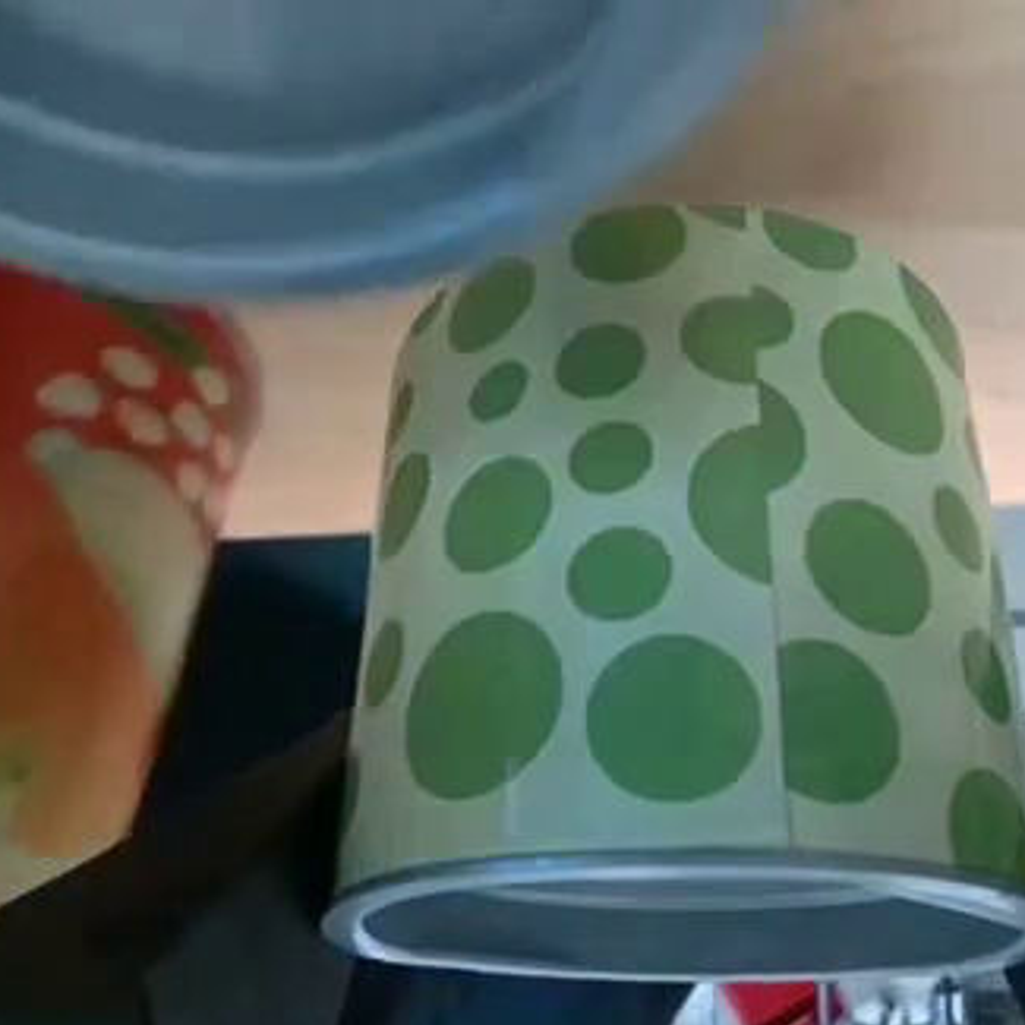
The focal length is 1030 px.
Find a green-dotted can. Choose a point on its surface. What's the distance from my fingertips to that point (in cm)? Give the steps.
Where the fingertips would meet: at (681, 747), depth ≈ 10.9 cm
Green-dotted can: at (682, 632), depth ≈ 7.2 cm
Forward = object depth - fingertip depth = 7.2 - 10.9 = -3.7 cm
Right of the fingertips ≈ -0.4 cm
Down from the fingertips ≈ -1.4 cm
Total distance = √(forward² + right² + down²) = √((-3.7)² + (-0.4)² + (-1.4)²) = 4.0 cm
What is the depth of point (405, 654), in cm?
8.2
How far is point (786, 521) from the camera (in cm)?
7.6
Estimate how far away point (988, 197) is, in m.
0.122
